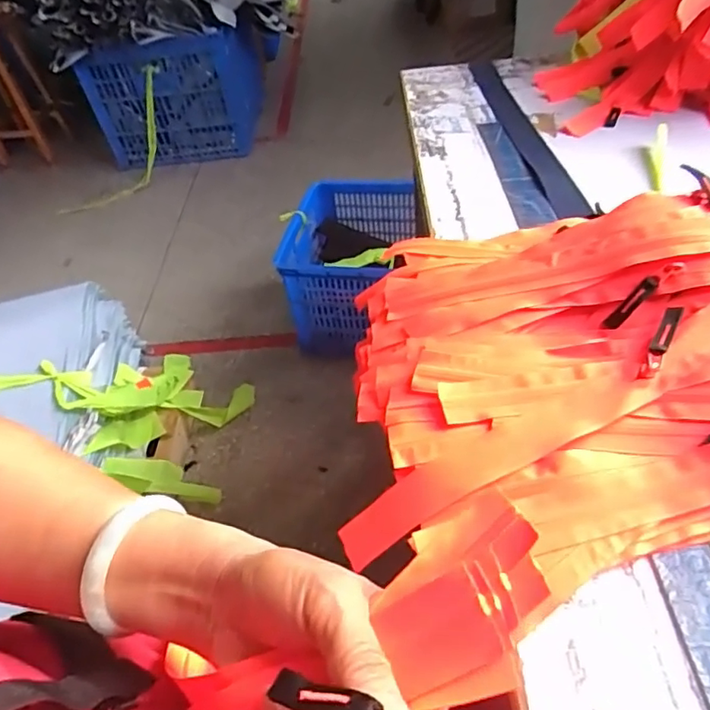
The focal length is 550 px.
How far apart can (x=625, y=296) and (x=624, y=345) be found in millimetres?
44

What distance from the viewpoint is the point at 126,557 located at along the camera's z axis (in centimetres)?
26.9

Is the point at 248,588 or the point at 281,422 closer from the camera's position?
the point at 248,588

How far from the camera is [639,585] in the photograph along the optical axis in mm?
317

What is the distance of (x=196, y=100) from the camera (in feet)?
7.265

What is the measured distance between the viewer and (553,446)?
0.356 meters

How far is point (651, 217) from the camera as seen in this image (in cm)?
42.1

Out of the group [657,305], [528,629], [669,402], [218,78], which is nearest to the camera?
[528,629]

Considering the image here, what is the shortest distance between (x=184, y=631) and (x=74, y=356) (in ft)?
3.690

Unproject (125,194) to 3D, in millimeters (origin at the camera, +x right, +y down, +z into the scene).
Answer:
(-937, -655, 2247)

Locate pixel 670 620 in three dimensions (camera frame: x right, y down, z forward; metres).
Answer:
(0.173, 0.146, 0.303)

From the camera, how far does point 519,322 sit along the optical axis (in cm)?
42.4

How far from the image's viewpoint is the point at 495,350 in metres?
0.414

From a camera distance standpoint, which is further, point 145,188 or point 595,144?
point 145,188

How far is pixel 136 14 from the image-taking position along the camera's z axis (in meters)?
1.918

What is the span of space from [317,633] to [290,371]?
1.319 metres

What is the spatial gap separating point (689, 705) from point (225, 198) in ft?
7.149

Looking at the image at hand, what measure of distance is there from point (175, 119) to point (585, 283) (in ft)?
7.347

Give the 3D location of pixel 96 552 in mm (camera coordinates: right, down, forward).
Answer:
(-126, 96, 268)

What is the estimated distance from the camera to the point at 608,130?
2.334 ft

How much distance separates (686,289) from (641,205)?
8.1 centimetres

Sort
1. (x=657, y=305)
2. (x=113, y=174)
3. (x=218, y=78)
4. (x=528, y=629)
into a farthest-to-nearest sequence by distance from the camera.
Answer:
(x=113, y=174) → (x=218, y=78) → (x=657, y=305) → (x=528, y=629)

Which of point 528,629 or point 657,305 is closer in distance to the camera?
point 528,629
